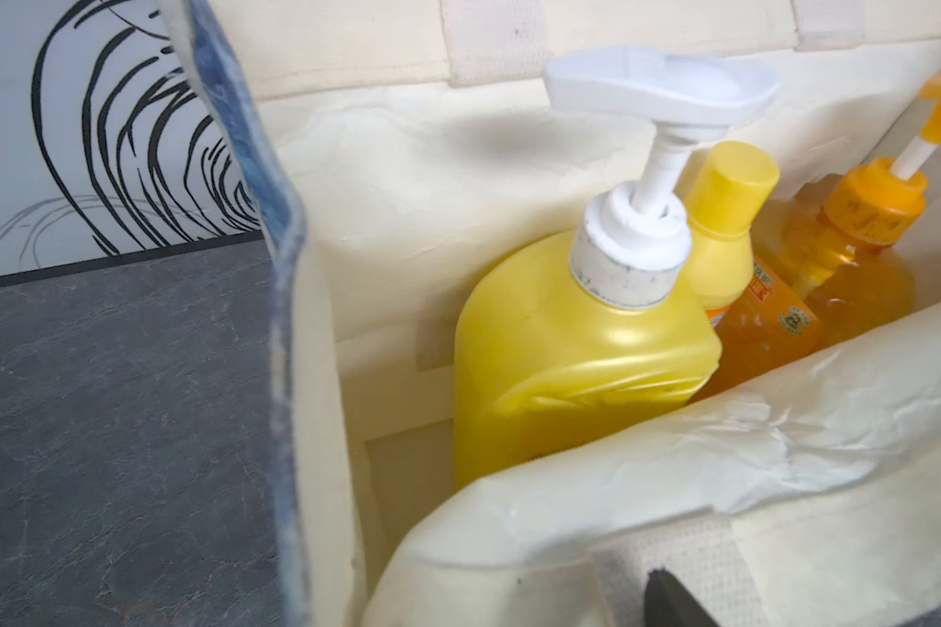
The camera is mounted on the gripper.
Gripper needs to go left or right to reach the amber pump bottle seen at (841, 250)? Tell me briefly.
Looks like right.
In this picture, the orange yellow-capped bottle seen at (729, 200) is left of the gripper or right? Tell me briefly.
Hmm, right.
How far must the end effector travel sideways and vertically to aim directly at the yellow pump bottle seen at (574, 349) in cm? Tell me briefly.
Just 2.4 cm right and 1.5 cm up.
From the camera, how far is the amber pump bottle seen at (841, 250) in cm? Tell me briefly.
Approximately 22.5 cm.
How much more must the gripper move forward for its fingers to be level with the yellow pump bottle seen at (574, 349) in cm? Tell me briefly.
Roughly 7.0 cm.
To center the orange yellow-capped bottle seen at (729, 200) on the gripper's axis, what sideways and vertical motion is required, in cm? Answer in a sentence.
It's 8.8 cm right and 5.1 cm up in the gripper's frame.
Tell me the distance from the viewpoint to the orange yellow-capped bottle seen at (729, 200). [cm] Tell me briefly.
About 17.6 cm.
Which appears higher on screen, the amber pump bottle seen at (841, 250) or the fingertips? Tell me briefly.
The amber pump bottle seen at (841, 250) is higher in the picture.
